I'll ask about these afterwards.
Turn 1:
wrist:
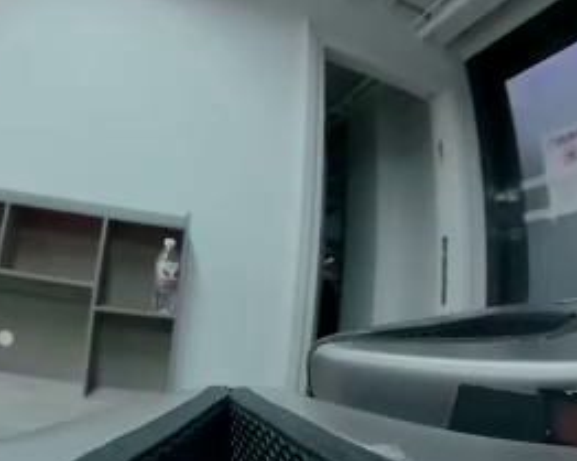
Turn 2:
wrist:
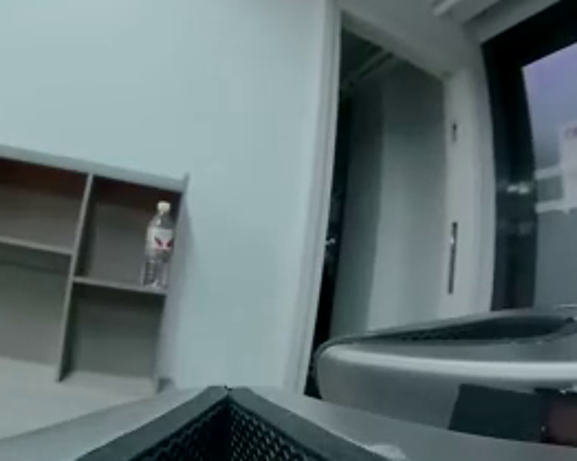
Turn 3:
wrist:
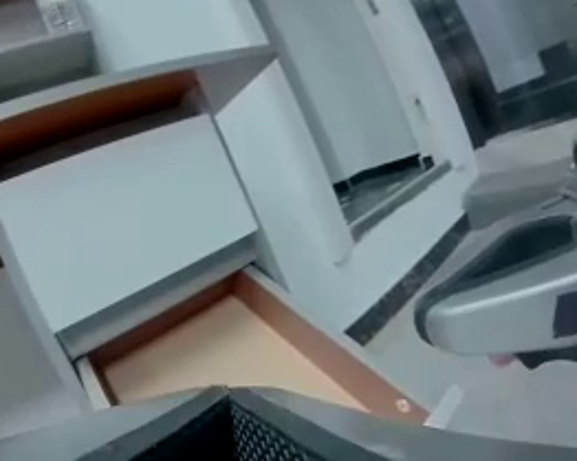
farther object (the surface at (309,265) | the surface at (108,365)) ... The surface at (309,265)
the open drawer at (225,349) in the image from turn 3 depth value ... 32 centimetres
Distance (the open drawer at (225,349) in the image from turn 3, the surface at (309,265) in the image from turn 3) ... 61 centimetres
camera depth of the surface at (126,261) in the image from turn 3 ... 24 centimetres
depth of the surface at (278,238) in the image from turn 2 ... 112 centimetres
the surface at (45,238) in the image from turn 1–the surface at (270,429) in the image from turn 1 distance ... 111 centimetres
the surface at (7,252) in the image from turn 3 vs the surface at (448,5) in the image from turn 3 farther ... The surface at (448,5) in the image from turn 3
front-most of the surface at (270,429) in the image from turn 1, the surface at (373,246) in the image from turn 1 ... The surface at (270,429) in the image from turn 1
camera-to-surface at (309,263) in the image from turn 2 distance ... 115 centimetres
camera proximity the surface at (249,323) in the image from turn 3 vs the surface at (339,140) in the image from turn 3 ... The surface at (249,323) in the image from turn 3
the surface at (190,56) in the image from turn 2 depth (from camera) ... 101 centimetres
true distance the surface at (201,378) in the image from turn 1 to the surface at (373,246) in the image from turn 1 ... 174 centimetres
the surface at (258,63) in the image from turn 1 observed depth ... 134 centimetres
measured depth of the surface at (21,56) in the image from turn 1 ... 91 centimetres
